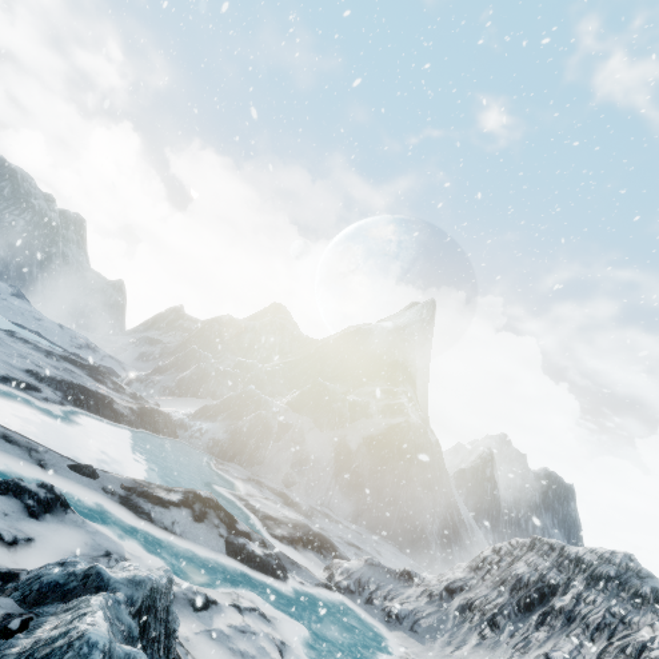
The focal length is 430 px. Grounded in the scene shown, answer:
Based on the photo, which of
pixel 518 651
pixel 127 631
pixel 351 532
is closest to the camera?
pixel 127 631

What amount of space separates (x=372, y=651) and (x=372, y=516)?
78.9ft

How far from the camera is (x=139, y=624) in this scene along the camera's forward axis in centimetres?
488

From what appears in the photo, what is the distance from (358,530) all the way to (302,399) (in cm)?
1422

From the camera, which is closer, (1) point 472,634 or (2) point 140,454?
(1) point 472,634

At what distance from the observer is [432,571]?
32.2 metres

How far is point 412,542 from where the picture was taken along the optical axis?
33.6 metres

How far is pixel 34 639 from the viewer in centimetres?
365

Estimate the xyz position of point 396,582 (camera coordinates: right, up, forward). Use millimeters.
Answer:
(2257, -8783, 15341)

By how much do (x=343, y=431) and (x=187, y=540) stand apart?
1201 inches

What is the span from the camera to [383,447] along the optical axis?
3906 centimetres

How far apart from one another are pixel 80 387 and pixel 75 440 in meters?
7.15

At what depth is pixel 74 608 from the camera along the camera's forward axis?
4107mm

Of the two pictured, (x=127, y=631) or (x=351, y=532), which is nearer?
(x=127, y=631)

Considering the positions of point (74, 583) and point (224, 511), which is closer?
point (74, 583)

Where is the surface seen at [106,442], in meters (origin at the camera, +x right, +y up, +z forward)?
(-9.59, -4.84, 17.64)

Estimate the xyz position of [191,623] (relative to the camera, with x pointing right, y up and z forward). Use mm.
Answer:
(-2315, -4882, 7054)

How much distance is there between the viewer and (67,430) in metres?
15.9

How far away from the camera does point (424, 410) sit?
64.1 metres

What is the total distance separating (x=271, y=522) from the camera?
58.9 feet

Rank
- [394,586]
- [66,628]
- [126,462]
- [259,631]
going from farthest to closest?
[126,462], [394,586], [259,631], [66,628]

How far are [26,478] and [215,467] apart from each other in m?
17.0

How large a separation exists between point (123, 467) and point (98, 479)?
474 cm
